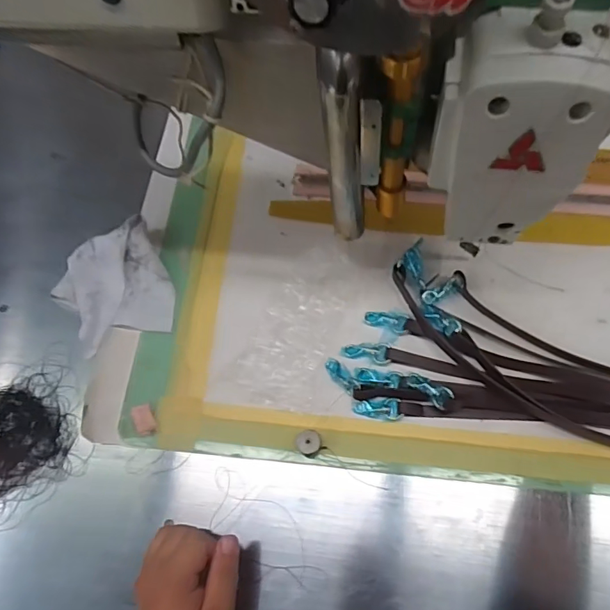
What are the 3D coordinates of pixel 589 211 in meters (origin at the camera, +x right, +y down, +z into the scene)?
(0.338, -0.107, 0.544)

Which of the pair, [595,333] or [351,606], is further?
[595,333]

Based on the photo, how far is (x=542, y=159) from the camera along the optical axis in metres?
0.330

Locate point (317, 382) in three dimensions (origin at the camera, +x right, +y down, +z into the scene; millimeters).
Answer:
(15, 83, 479)

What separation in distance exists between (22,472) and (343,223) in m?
0.409

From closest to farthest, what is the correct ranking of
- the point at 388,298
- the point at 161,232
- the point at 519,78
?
1. the point at 519,78
2. the point at 388,298
3. the point at 161,232

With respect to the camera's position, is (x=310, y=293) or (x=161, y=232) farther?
(x=161, y=232)

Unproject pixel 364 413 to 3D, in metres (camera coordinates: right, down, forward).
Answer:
(0.062, 0.113, 0.462)

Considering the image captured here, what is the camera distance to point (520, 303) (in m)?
0.494

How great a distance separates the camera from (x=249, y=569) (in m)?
0.462

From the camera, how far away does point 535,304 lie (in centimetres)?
49.3

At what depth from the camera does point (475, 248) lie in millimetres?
505

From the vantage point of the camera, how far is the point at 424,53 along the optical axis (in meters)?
0.314

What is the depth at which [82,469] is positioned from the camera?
482mm

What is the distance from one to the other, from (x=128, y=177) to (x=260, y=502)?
44.2 centimetres

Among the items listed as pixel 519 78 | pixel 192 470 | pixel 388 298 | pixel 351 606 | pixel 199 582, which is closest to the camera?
pixel 519 78

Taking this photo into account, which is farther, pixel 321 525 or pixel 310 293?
pixel 310 293

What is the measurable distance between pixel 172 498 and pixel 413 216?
0.375 metres

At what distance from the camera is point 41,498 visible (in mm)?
471

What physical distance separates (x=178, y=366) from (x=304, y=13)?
14.37 inches

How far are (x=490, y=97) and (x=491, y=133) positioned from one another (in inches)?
1.01

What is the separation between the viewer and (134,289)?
54.9 centimetres

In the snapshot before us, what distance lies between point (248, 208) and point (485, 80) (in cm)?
33.7
